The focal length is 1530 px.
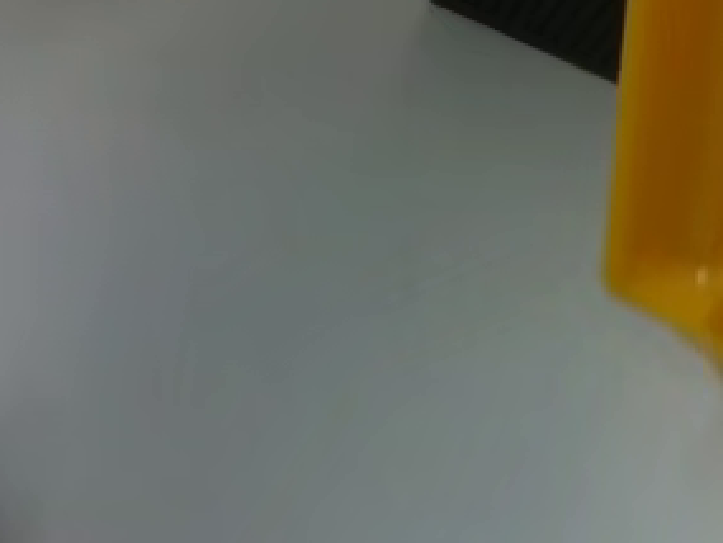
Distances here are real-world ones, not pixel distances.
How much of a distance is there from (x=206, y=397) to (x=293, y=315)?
0.065ft

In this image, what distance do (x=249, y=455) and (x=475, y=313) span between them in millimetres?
44

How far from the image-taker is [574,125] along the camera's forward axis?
0.26 meters

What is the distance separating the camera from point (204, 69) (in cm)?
28.8

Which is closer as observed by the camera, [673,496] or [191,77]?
[673,496]

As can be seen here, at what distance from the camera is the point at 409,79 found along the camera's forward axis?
10.70 inches

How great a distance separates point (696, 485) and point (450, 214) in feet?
0.21

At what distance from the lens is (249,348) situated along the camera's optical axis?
0.865 ft

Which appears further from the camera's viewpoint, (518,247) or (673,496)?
(518,247)

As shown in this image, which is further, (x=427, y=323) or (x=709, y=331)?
(x=427, y=323)

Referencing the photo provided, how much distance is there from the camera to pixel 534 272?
0.821ft

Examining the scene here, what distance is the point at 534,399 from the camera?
242 millimetres

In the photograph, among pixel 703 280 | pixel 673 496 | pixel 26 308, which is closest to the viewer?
pixel 703 280

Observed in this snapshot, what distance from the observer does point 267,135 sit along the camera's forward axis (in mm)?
278

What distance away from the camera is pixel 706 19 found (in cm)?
15.2

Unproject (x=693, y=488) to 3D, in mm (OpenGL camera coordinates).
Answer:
(50, -33, -228)

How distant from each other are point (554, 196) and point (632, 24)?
0.10 meters

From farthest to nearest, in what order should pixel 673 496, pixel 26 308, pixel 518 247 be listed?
pixel 26 308
pixel 518 247
pixel 673 496

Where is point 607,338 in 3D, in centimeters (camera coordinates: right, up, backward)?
(3.9, -1.1, -24.1)

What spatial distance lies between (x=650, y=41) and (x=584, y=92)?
105 mm

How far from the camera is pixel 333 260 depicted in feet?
0.87

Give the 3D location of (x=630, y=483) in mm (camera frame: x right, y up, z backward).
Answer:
(41, -32, -232)

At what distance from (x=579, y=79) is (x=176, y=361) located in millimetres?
84
